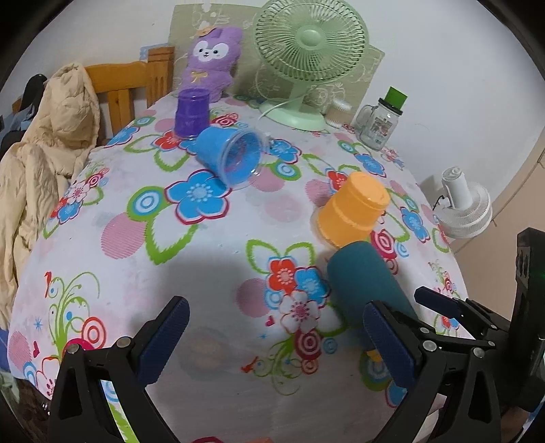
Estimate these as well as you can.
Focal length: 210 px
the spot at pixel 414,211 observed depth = 36.3 cm
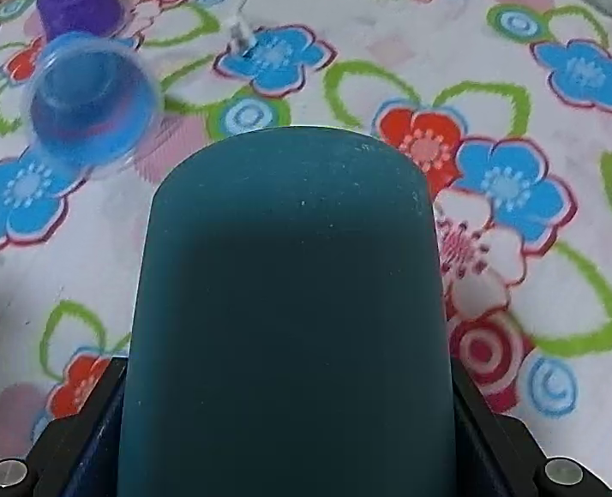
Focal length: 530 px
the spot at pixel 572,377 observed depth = 20.5 cm
